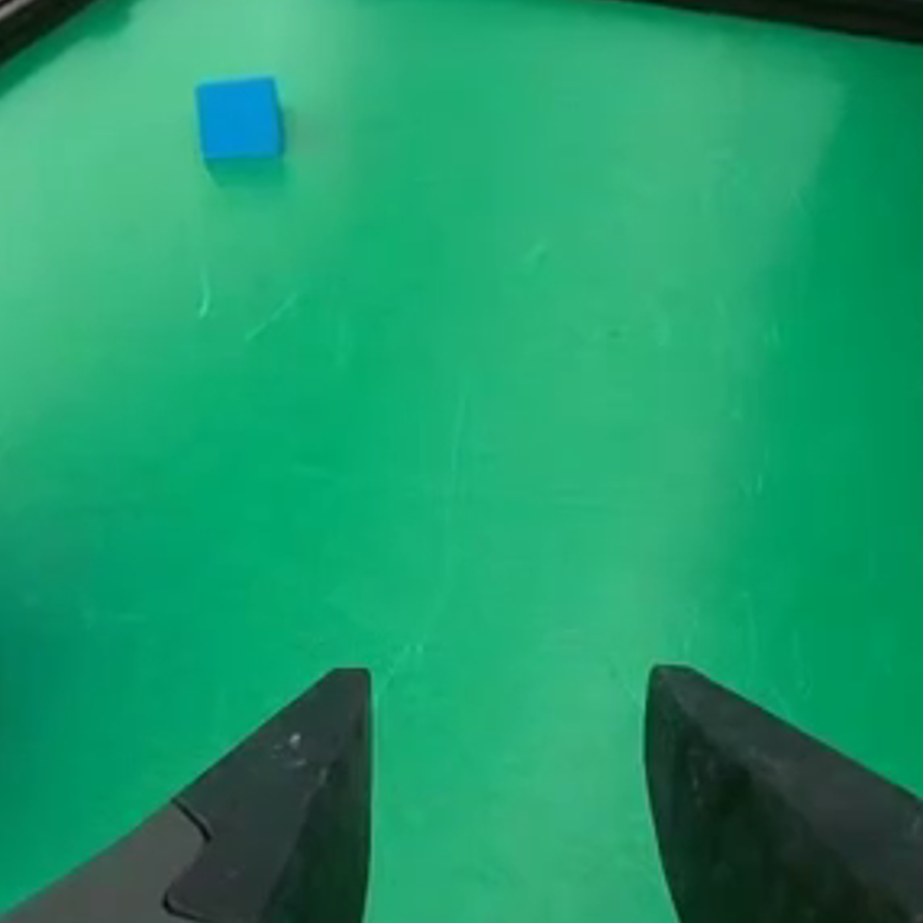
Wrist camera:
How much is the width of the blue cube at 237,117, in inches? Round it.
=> 1 inch
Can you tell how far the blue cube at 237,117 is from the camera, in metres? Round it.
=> 0.38 metres
